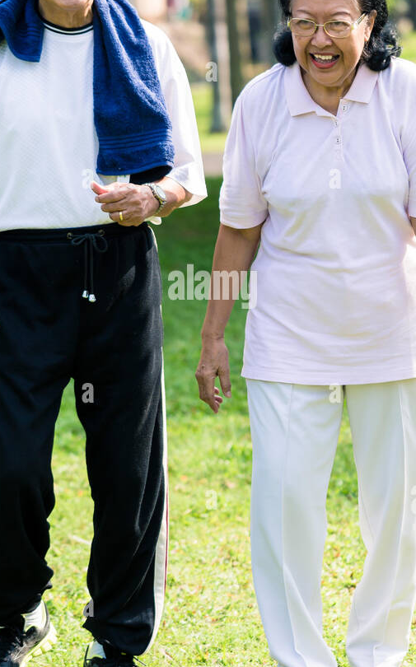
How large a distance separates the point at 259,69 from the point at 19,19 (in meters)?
44.3

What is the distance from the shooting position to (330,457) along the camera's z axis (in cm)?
738

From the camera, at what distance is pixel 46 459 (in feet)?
23.7

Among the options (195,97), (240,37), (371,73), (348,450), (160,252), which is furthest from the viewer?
(195,97)

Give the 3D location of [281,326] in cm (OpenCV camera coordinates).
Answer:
(19, -2, 723)

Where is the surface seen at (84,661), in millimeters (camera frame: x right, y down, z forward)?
(-360, 955, 7972)

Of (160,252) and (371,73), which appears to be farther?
(160,252)

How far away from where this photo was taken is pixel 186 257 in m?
20.5

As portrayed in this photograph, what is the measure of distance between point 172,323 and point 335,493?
6.13 metres

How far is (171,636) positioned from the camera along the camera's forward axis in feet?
28.6

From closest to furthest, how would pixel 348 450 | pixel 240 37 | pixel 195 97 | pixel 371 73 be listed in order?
pixel 371 73 → pixel 348 450 → pixel 240 37 → pixel 195 97

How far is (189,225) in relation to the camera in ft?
76.7

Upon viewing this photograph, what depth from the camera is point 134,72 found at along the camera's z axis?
701cm

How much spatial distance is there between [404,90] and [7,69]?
102cm

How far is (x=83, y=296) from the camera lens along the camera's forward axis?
23.1 ft

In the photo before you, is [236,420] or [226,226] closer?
[226,226]

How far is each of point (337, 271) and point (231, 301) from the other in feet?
1.43

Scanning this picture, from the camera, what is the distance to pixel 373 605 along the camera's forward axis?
760cm

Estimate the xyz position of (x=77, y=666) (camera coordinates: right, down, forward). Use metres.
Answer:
(-0.39, 1.00, 8.26)

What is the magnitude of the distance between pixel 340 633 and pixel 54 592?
1.29 meters

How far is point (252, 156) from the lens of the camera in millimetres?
7217

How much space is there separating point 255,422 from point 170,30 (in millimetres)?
55513

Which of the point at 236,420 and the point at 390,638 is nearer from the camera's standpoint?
the point at 390,638
